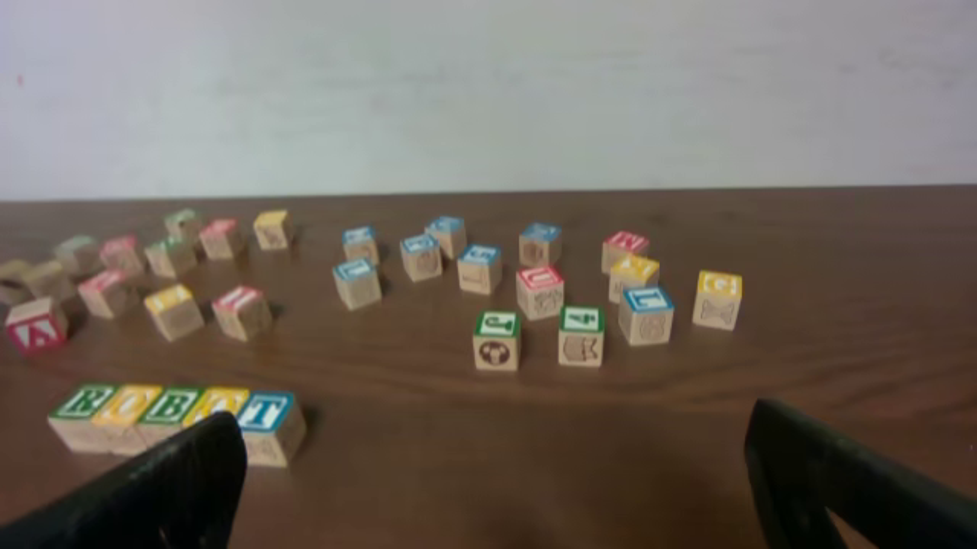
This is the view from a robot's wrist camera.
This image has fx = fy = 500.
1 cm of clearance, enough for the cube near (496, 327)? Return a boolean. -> False
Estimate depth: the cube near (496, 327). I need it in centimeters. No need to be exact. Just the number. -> 34
